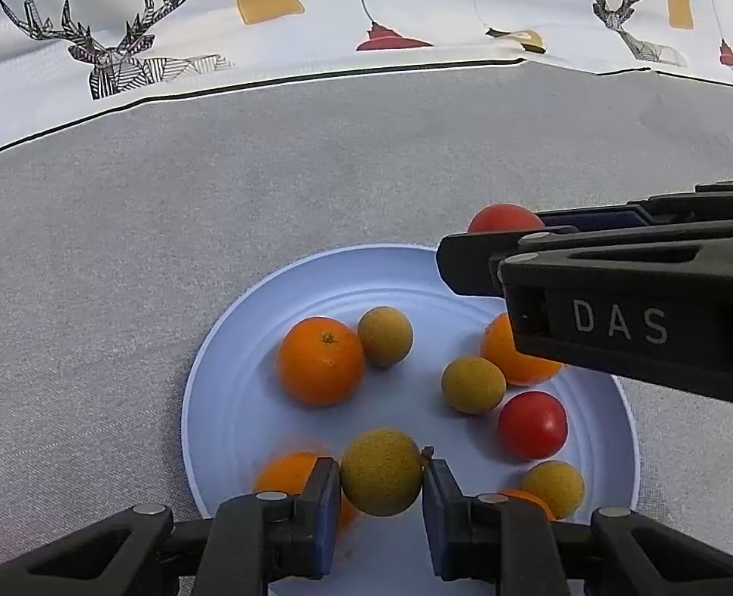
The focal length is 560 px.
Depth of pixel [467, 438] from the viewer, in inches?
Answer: I'd say 9.8 in.
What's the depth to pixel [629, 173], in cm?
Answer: Close to 41.7 cm.
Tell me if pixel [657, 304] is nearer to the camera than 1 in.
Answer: No
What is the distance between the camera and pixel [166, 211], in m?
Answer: Roughly 0.323 m.
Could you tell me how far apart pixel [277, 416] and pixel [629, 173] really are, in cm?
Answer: The distance is about 34.6 cm.
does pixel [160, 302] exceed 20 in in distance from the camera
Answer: No
